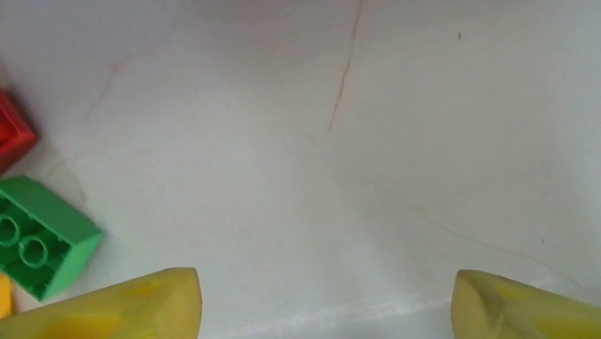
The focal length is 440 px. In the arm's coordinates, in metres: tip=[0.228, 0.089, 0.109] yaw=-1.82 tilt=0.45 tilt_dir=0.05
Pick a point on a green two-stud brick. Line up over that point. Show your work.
Green two-stud brick: pixel (31, 238)
Going straight down, the gripper lands at: (357, 203)
Offset right in the picture ≈ -0.139 m
Offset up in the picture ≈ -0.017 m
Picture right, in the arm's axes = (cos(yaw), sin(yaw)) = (cos(-1.82), sin(-1.82)) = (-0.247, -0.969)
Picture up, in the arm's axes = (-sin(yaw), cos(yaw)) = (0.969, -0.247)
Move = offset right × picture right + offset up × picture up = -0.139 × (-0.247, -0.969) + (-0.017) × (0.969, -0.247) = (0.018, 0.139) m
New position = tip + move = (0.228, 0.089) + (0.018, 0.139) = (0.246, 0.228) m
Distance to move = √(0.018² + 0.139²) = 0.140 m
Lined up to begin with (within 0.02 m)? 0.140 ≥ 0.02, so no
